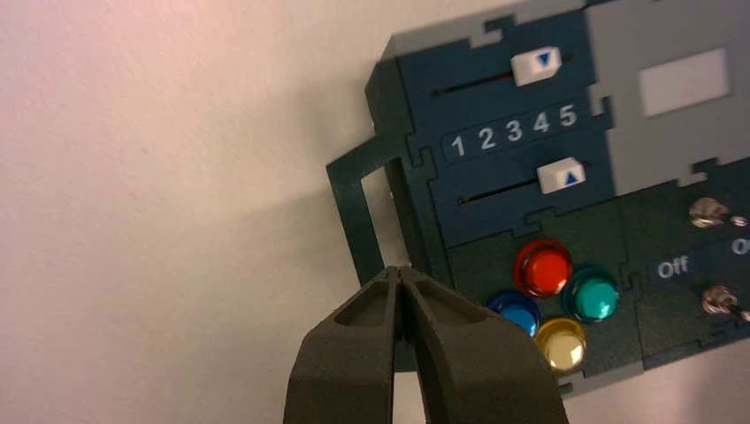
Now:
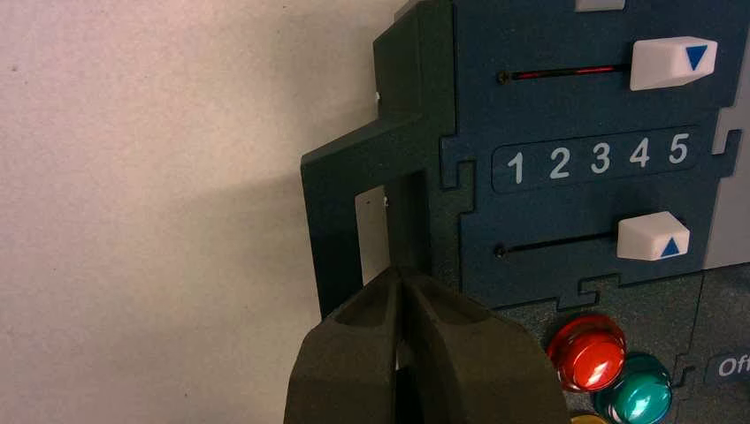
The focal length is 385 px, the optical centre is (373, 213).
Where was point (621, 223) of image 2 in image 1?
[538, 169]
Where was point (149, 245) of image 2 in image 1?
[232, 253]
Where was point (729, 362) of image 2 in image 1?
[666, 265]
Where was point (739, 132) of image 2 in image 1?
[609, 98]
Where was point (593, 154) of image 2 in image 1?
[508, 129]
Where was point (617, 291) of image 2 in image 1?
[555, 219]
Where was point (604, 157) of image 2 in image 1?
[516, 130]
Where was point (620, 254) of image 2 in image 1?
[544, 191]
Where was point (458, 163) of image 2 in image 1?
[420, 149]
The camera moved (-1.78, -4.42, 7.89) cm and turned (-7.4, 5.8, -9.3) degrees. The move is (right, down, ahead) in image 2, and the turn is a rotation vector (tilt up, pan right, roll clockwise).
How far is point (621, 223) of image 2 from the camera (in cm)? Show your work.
Match in image 1: (538, 169)
Lens distortion: small
Corrected for the turn = (538, 169) rotated by (7.4, -5.8, 9.3) degrees = (505, 144)
Parallax in x = 505 − 621 = -116 px
Pixels from centre = 505 − 373 = 132 px
Depth = (focal length × move right − pixels from centre × move ahead) ÷ parallax = (385 × (-1.78) − 132 × 7.89) ÷ (-116) = (-685.3 − 1041.48) ÷ (-116) = -1726.78 ÷ (-116) = 14.9 cm
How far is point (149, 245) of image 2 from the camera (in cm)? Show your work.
Match in image 1: (232, 253)
Lens distortion: small
Corrected for the turn = (232, 253) rotated by (7.4, -5.8, 9.3) degrees = (185, 176)
Parallax in y = 176 − 245 = -69 px
Pixels from centre = 176 − 213 = -37 px
Depth = (focal length × move down − pixels from centre × move ahead) ÷ parallax = (385 × (-4.42) − (-37) × 7.89) ÷ (-69) = (-1701.7 − (-291.93)) ÷ (-69) = -1409.77 ÷ (-69) = 20.4 cm
